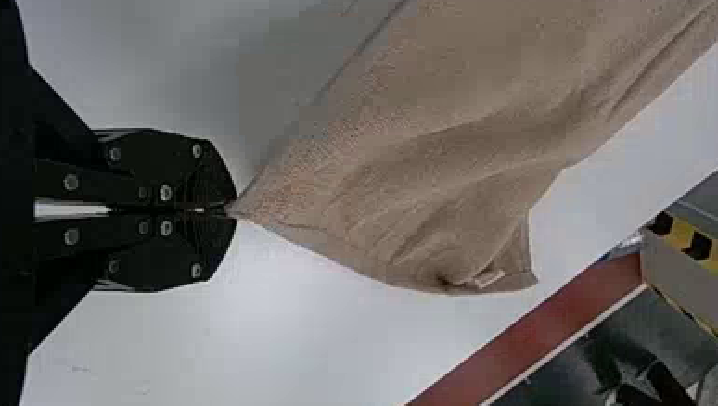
Need to know if the towel near x=472, y=145 is further from the camera than pixel x=466, y=405. Reply YES or NO. NO
Checking: how far is pixel x=175, y=330 from my camera right now? It's about 30 cm away.
Say how far the towel near x=472, y=145 is from pixel x=674, y=279. Somewhere around 252 cm.
What is the distance between the camera and pixel x=598, y=380? It's roughly 340 cm from the lens.
Depth of pixel x=232, y=45 from the viewer? 25 cm.
Estimate how far pixel x=466, y=405 lies from pixel x=492, y=358 in the physical scene. About 48 cm.
